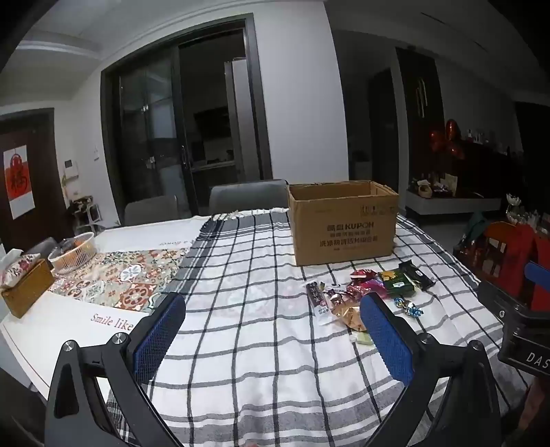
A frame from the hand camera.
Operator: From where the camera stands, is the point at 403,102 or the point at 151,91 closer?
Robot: the point at 151,91
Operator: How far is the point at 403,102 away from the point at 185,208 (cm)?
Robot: about 281 cm
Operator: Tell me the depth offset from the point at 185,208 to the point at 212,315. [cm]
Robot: about -147 cm
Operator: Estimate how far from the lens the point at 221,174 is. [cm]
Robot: about 346 cm
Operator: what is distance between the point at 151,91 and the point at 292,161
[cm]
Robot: about 145 cm
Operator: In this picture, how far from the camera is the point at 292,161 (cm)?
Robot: about 152 cm
